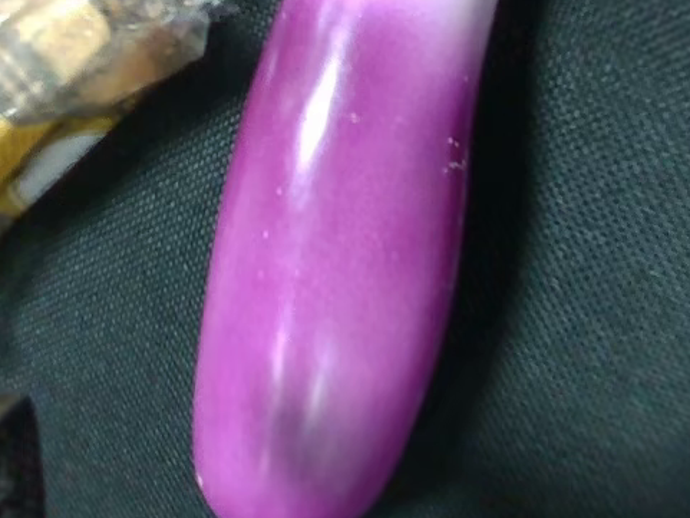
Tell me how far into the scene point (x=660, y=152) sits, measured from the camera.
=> It's about 17.3 cm away.
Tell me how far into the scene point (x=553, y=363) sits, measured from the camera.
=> It's about 19.2 cm away.
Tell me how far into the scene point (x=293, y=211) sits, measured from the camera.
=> It's about 15.6 cm away.
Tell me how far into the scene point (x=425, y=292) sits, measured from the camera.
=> It's about 16.3 cm away.
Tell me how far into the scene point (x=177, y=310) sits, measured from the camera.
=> It's about 22.1 cm away.
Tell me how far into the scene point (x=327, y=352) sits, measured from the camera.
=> It's about 16.3 cm away.
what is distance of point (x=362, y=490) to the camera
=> I'd say 17.9 cm.
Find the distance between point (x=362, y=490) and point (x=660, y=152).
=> Looks like 9.0 cm.
